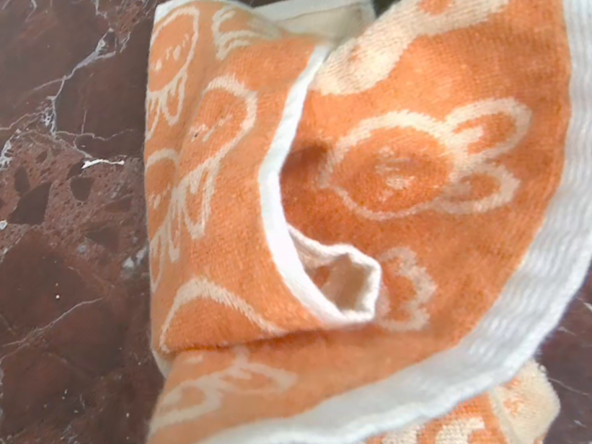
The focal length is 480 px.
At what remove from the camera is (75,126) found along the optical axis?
0.912 ft

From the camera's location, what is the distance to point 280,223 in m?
0.125

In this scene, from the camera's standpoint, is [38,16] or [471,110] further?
[38,16]

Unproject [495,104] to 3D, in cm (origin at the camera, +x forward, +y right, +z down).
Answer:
(15.7, 5.3, -3.2)

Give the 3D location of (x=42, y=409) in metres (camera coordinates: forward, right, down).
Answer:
(0.217, -0.122, 0.086)

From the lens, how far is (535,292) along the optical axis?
13.8 cm

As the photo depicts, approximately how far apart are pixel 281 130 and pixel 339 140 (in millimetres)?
25

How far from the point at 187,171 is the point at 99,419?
0.421ft

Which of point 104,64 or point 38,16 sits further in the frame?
point 38,16

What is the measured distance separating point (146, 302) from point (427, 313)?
5.54 inches

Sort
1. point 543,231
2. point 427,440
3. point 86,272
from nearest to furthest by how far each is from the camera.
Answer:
point 543,231 < point 427,440 < point 86,272

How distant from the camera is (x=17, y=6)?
12.81 inches

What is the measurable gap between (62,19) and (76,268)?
18.2 cm

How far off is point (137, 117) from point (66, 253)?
0.086 metres

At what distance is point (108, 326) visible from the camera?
230 millimetres

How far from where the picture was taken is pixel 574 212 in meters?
0.144

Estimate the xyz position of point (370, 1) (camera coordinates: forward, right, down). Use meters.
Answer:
(0.280, 0.037, -0.113)

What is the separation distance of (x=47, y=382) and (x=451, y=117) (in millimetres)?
205

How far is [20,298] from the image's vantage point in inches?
9.38

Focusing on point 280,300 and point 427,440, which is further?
point 427,440

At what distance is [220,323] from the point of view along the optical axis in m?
0.133

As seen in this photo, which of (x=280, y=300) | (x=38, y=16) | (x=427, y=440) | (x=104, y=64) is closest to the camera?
(x=280, y=300)

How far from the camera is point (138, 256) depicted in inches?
9.55
